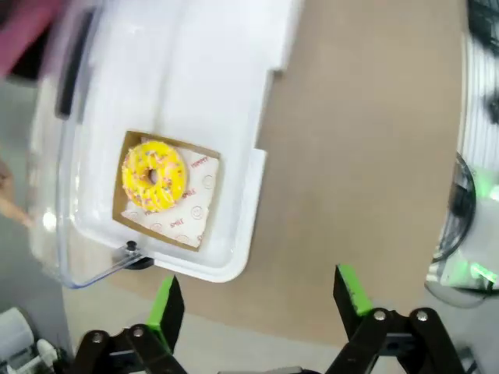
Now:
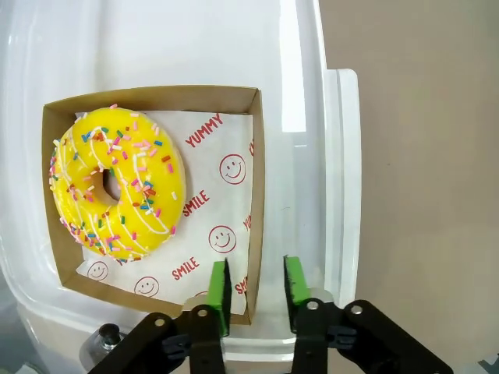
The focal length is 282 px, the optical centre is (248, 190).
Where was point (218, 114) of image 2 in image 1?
[207, 156]
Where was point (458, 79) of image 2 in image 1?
[337, 159]
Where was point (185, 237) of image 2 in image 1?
[180, 207]
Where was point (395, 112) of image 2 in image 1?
[291, 171]
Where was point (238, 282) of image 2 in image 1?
[199, 234]
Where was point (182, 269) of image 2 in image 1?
[175, 223]
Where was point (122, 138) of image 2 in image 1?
[163, 158]
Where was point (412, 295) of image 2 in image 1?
[289, 271]
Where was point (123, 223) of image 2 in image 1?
[155, 194]
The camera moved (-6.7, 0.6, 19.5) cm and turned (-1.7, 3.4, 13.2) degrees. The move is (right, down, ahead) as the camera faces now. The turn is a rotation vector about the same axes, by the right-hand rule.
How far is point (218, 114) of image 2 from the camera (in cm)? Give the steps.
Same point in image 1: (207, 156)
Lens distortion: small
Corrected for the turn = (207, 156) rotated by (1.7, -3.4, -13.2) degrees = (182, 159)
Parallax in y = 159 - 114 = 45 px
Pixels from centre = 159 - 190 = -31 px
Depth = (focal length * move down - pixels from centre * move ahead) / parallax = (282 * 0.6 - (-31) * 19.5) / 45 = (169.2 - (-604.5)) / 45 = 773.7 / 45 = 17.2 cm
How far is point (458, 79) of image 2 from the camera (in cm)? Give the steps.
Same point in image 1: (337, 159)
Lens distortion: too large to triangulate
Depth by eye: about 14.6 cm
